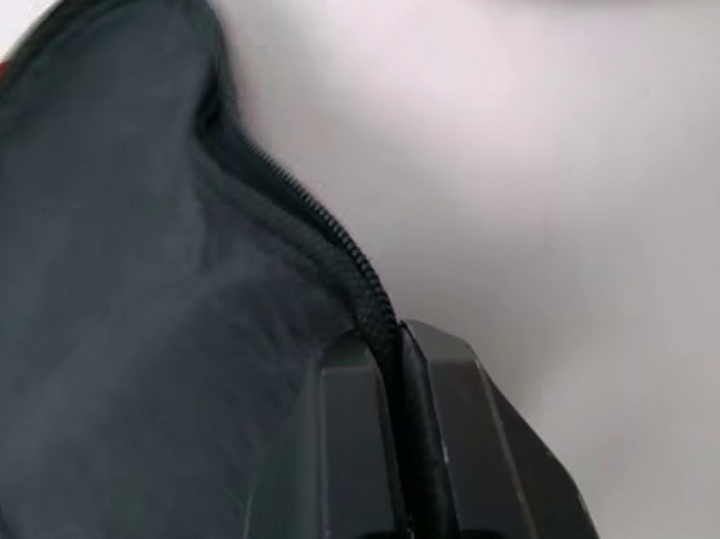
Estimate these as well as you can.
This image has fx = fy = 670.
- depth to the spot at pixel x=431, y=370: 7.6 centimetres
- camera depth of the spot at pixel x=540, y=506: 6.4 centimetres
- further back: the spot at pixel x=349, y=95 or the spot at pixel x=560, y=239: The spot at pixel x=349, y=95
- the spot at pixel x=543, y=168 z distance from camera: 14.7 centimetres
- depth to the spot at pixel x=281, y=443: 6.9 centimetres
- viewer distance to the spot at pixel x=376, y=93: 17.5 centimetres
